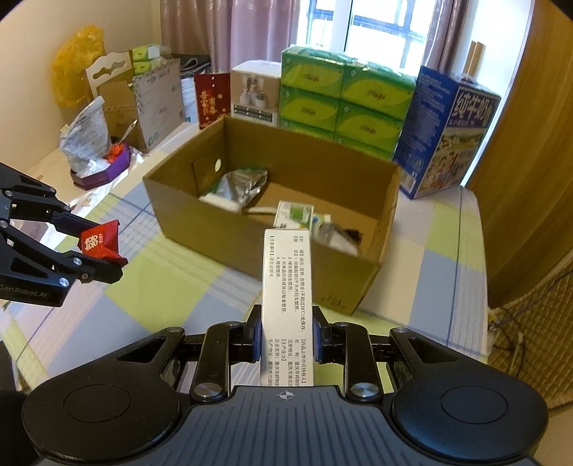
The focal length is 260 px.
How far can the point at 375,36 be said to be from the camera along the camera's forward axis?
1191 mm

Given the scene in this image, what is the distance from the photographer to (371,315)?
364 millimetres

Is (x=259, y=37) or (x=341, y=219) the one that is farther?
(x=259, y=37)

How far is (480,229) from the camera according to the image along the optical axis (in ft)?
1.614

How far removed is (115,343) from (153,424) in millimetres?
346

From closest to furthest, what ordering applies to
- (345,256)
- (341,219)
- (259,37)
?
(345,256), (341,219), (259,37)

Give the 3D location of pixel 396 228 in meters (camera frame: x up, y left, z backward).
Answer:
(0.035, -0.207, -0.472)

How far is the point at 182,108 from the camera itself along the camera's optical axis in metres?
1.292

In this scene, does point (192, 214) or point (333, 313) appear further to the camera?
point (333, 313)

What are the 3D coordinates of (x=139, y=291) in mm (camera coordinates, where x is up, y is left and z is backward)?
(-65, 220, -359)

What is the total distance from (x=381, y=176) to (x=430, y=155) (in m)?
0.140

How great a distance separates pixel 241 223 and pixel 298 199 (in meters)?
0.219

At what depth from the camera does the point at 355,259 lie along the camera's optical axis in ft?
0.880

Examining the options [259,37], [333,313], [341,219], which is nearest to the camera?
[333,313]

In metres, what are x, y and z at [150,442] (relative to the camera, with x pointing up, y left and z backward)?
(-0.037, 0.026, -0.036)

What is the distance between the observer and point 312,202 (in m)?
0.495

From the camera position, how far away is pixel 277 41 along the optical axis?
3.797ft

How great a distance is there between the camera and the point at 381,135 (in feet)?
1.549

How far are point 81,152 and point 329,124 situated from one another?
3.520 ft

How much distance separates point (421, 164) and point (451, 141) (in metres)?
0.082

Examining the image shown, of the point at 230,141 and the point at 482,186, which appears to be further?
the point at 482,186

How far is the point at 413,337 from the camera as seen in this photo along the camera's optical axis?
8.0 centimetres

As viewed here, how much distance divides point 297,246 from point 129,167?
1137 millimetres
